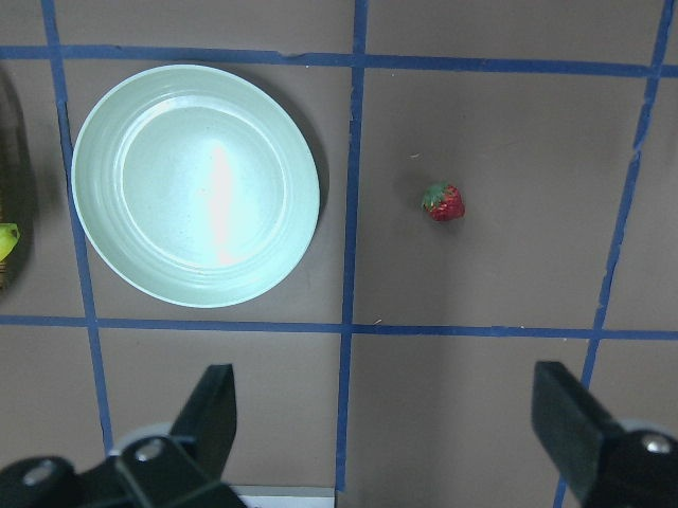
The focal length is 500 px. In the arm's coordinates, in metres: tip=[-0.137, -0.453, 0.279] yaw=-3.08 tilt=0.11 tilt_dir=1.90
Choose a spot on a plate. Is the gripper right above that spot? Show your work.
Plate: at (196, 195)
Going straight down, the gripper lands at: (358, 198)
Gap right in the picture ≈ -0.138 m
Gap up in the picture ≈ 0.006 m
Picture right, in the arm's axes = (cos(yaw), sin(yaw)) = (cos(-3.08), sin(-3.08)) = (-0.998, -0.062)
Picture up, in the arm's axes = (-sin(yaw), cos(yaw)) = (0.062, -0.998)
Move = gap right × picture right + gap up × picture up = -0.138 × (-0.998, -0.062) + 0.006 × (0.062, -0.998) = (0.138, 0.003) m
Target = tip + move = (-0.137, -0.453) + (0.138, 0.003) = (0.001, -0.450) m
Distance to move = √(0.138² + 0.003²) = 0.138 m
Lined up (within 0.02 m)? 0.138 ≥ 0.02, so no
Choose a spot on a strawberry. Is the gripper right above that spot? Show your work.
Strawberry: at (443, 203)
Going straight down, the gripper lands at: (358, 198)
Gap right in the picture ≈ 0.068 m
Gap up in the picture ≈ -0.001 m
Picture right, in the arm's axes = (cos(yaw), sin(yaw)) = (cos(-3.08), sin(-3.08)) = (-0.998, -0.062)
Picture up, in the arm's axes = (-sin(yaw), cos(yaw)) = (0.062, -0.998)
Move = gap right × picture right + gap up × picture up = 0.068 × (-0.998, -0.062) + (-0.001) × (0.062, -0.998) = (-0.068, -0.003) m
Target = tip + move = (-0.137, -0.453) + (-0.068, -0.003) = (-0.205, -0.456) m
Distance to move = √((-0.068)² + (-0.003)²) = 0.068 m
Lined up (within 0.02 m)? 0.068 ≥ 0.02, so no
